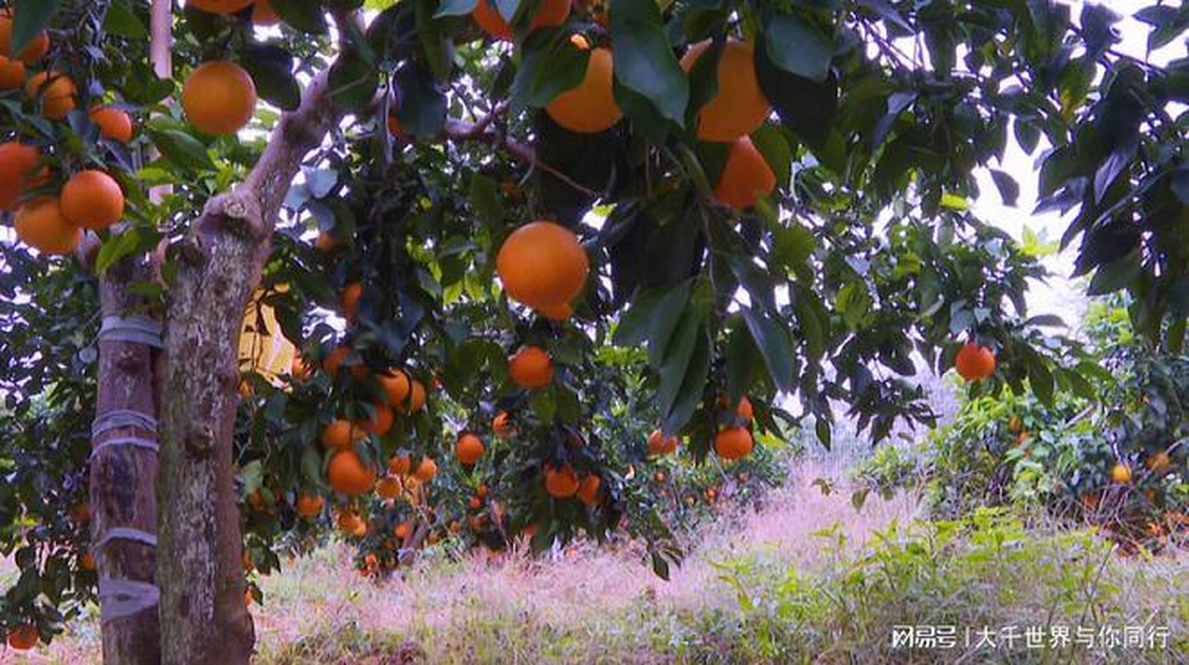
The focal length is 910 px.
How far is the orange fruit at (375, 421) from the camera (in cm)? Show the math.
Edge pixels: (389, 406), (367, 433)
True size ≈ 6.6 cm
Apparent size = √((389 − 367)² + (433 − 406)²) = 35 px
Distance = focal length × true size / apparent size = 910 × 6.6 / 35 = 171.6 cm
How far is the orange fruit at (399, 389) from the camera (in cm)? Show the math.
Edge pixels: (397, 368), (397, 406)
True size ≈ 7.2 cm
Apparent size = 406 − 368 = 38 px
Distance = focal length × true size / apparent size = 910 × 7.2 / 38 = 172.4 cm
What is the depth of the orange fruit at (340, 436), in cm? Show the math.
Edge pixels: (322, 434), (364, 434)
True size ≈ 7.8 cm
Apparent size = 364 − 322 = 42 px
Distance = focal length × true size / apparent size = 910 × 7.8 / 42 = 169.0 cm
